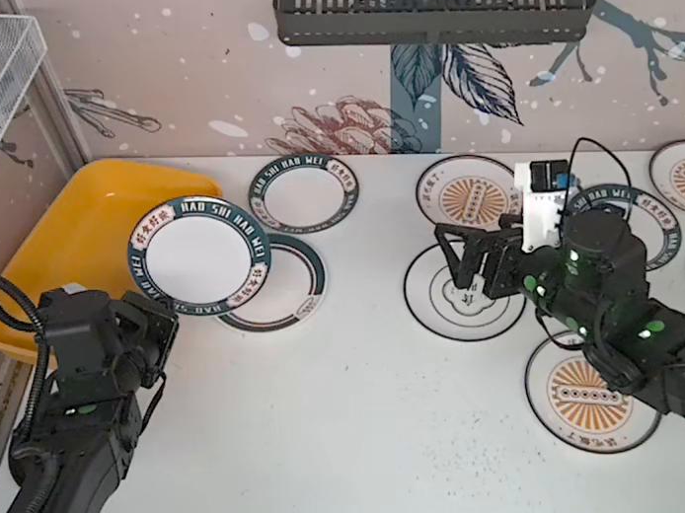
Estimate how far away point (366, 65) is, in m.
1.139
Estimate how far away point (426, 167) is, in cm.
120.6
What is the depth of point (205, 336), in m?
1.015
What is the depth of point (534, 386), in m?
0.946
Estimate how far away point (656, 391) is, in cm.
59.4
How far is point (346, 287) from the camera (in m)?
1.054
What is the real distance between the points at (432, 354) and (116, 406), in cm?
45.9
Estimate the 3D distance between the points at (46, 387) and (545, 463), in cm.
58.4
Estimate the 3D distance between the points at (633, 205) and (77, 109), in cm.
92.3
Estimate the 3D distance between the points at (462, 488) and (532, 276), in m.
0.325
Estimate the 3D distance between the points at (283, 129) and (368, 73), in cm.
18.8
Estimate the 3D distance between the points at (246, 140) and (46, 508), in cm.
81.5
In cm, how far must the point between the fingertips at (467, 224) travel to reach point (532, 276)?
12.7
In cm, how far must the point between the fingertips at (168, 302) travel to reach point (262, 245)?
14.4
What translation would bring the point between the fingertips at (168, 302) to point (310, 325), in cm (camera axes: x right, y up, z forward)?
16.0, -4.7, 13.4
